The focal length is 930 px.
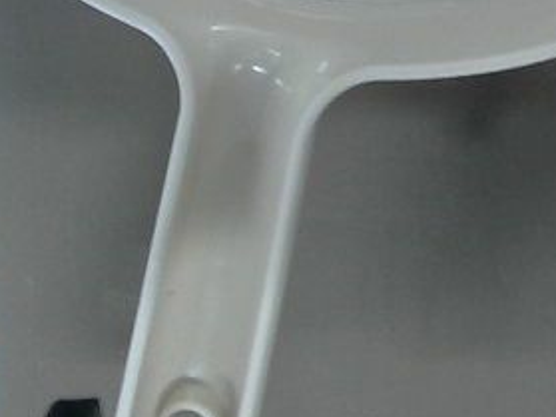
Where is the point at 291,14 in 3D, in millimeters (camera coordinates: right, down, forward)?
(4, -52, 249)

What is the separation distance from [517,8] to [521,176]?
52mm

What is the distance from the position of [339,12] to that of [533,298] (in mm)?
103

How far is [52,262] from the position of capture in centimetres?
29.3

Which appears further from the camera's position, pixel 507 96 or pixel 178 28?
pixel 507 96

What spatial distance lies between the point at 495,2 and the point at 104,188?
0.13 meters

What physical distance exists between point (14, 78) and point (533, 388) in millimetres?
182

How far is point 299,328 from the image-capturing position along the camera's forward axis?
0.946 feet

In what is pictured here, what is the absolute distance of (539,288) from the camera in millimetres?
276

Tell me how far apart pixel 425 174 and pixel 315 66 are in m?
0.07

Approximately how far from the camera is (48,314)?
29.7 cm

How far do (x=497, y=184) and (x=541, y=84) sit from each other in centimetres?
3.1

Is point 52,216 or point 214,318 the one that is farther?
point 52,216

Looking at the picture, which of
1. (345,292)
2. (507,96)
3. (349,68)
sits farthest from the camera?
(345,292)

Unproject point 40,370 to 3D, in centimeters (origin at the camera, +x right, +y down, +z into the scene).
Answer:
(-7.6, 5.2, 30.3)

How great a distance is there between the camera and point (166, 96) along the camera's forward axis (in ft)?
0.90

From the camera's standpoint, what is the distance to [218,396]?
0.705 feet

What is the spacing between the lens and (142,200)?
0.931ft

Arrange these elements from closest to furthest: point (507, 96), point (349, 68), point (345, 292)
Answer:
point (349, 68) → point (507, 96) → point (345, 292)

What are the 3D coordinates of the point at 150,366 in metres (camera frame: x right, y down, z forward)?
(-0.029, 0.036, 0.214)

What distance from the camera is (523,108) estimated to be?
0.26 meters

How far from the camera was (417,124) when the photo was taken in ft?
0.88

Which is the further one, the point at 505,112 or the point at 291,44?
the point at 505,112
